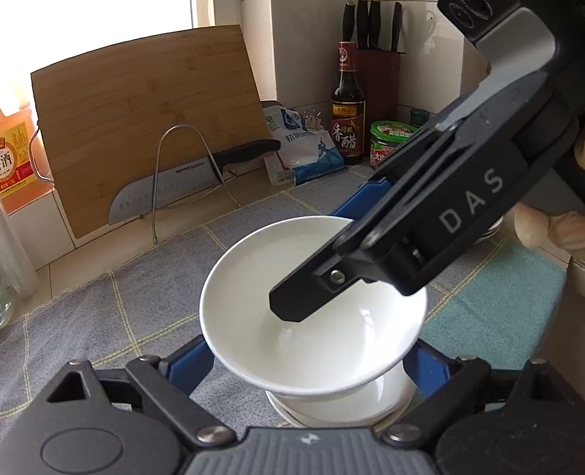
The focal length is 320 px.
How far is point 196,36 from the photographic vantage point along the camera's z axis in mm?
436

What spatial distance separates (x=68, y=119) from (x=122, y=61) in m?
0.112

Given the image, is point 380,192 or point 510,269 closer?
point 380,192

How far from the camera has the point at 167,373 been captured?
0.100 m

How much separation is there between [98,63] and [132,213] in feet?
0.756

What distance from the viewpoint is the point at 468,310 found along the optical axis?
306 mm

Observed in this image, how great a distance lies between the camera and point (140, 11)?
49.2 cm

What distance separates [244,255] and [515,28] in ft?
0.592

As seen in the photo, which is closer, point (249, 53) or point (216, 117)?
point (216, 117)

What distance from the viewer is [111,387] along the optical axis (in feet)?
0.276

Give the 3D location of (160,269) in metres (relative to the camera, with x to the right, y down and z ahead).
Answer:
(-0.168, 0.038, 0.391)

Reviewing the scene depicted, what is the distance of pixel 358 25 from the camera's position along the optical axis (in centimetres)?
57.5

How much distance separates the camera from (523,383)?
0.067 metres

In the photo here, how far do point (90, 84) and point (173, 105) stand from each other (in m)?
0.135

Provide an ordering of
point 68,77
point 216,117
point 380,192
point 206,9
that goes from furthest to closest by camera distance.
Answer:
1. point 206,9
2. point 216,117
3. point 68,77
4. point 380,192

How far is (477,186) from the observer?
72mm

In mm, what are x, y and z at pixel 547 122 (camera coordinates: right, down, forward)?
(67, -33, 64)

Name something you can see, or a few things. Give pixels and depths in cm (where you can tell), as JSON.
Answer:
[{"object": "white bowl", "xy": [320, 350], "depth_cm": 16.3}, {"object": "stacked dishes", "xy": [348, 405]}]
